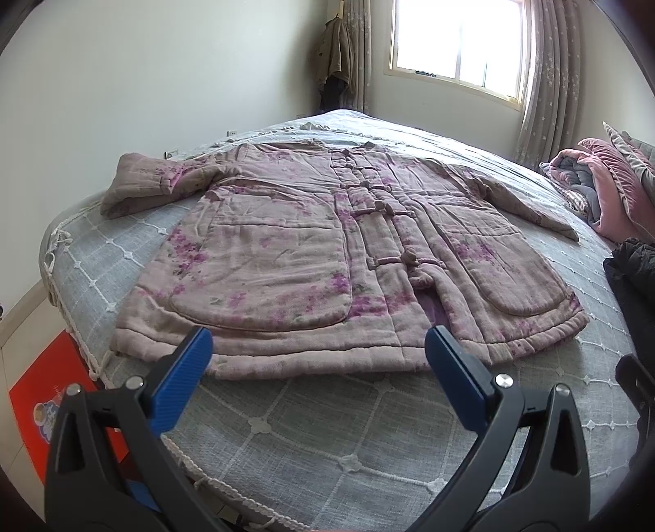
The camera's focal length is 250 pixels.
(1) What's the depth of the padded floral jacket near (287, 253) in this frame? Measure in inches. A rough figure will do. Don't use digits.
Solution: ten inches
(2) Along the viewing direction, how far away is the grey quilted bed near (328, 430)? Measure in inches. A rough figure will do. Don't use digits.
Solution: six inches
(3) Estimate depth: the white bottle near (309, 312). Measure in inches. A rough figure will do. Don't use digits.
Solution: not in the image
(4) what is distance of pixel (263, 49) to the camera
Measure in inches. A rough figure will do. Don't use digits.
Solution: fifty-three inches
